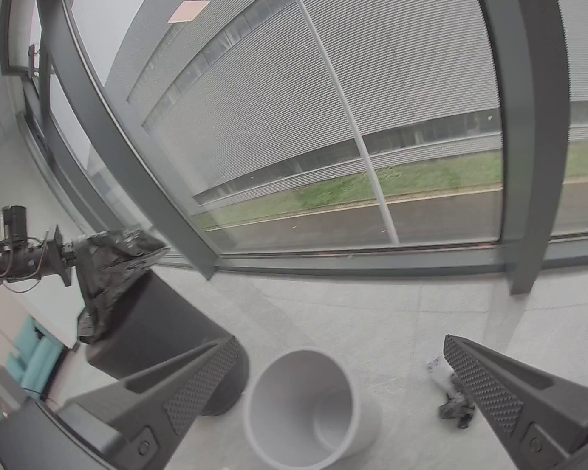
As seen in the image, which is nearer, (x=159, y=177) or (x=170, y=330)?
(x=170, y=330)

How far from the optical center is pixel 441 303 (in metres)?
0.523

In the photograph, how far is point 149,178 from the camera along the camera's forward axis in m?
1.073

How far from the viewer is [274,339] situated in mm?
752

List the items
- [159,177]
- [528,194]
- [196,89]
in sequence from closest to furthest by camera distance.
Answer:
[528,194] → [196,89] → [159,177]

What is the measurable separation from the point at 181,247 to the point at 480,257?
1.380 m

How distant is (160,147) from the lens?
89.5 cm

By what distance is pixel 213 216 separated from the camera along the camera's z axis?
1.072 meters

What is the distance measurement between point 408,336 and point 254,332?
56.3cm

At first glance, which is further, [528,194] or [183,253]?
[183,253]

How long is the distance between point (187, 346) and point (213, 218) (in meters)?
0.660

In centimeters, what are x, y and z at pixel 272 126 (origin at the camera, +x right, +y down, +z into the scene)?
(-6.9, -30.3, 58.6)

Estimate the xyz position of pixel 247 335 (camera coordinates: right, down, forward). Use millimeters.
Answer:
(-193, 391, 831)

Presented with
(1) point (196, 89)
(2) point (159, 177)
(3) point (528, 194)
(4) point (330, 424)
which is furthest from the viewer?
(2) point (159, 177)

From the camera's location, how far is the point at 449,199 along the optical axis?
1.589 ft

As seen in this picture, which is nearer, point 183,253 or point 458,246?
point 458,246

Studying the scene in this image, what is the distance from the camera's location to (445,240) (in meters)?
0.578

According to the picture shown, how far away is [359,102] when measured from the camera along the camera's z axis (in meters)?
0.436

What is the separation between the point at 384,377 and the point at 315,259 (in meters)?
0.513

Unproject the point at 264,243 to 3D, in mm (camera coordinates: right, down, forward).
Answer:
(-136, 40, 1041)

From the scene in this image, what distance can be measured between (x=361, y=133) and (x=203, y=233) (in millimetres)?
1054

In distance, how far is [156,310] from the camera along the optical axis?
52.7 centimetres

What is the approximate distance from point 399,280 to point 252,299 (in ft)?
2.084
